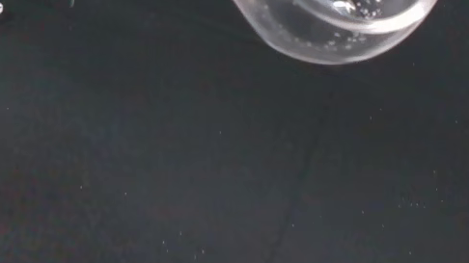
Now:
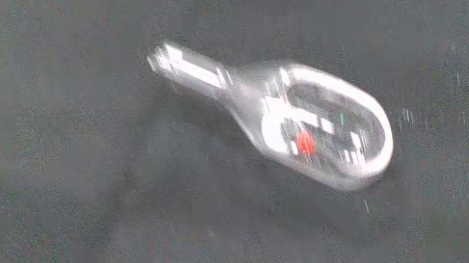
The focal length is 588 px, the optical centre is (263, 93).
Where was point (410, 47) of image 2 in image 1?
out of view
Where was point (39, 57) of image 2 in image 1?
out of view
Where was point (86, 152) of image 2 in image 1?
out of view
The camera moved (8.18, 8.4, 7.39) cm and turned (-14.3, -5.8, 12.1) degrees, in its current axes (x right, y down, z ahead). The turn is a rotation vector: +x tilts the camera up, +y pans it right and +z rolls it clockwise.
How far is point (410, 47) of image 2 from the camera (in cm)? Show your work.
In image 1: out of view, so can't triangulate
Depth ≈ 27.4 cm
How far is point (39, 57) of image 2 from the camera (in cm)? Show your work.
In image 1: out of view, so can't triangulate
Depth ≈ 26.5 cm
